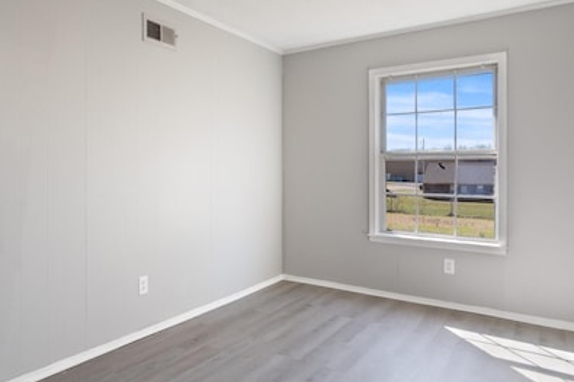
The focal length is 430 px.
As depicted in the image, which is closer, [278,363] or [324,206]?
[278,363]

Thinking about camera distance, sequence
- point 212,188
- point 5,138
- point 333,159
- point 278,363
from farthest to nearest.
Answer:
1. point 333,159
2. point 212,188
3. point 278,363
4. point 5,138

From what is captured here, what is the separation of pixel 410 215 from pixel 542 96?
1508mm

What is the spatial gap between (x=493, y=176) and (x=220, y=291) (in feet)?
8.69

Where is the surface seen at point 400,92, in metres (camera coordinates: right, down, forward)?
(1.11, -1.00, 4.35)

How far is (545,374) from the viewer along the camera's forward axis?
2.94 m

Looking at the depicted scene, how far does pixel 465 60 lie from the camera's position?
156 inches

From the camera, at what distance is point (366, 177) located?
4488mm

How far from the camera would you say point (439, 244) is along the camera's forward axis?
4.18 m

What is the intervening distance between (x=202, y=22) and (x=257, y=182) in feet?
5.65

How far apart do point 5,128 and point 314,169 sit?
3140mm

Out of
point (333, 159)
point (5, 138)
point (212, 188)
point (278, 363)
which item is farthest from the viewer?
point (333, 159)

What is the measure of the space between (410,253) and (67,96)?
332cm

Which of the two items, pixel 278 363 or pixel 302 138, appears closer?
pixel 278 363

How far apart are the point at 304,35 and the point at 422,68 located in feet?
3.88

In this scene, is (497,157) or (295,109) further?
(295,109)

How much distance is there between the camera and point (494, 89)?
3.92 meters

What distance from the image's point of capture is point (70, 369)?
2.65 metres

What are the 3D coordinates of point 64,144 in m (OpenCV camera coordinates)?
(-1.41, -0.29, 2.57)

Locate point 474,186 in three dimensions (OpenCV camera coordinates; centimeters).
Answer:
(166, -6, 406)

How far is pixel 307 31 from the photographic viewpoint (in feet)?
13.6

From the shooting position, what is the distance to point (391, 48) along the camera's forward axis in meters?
4.30

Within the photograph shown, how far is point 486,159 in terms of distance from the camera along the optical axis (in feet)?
13.1
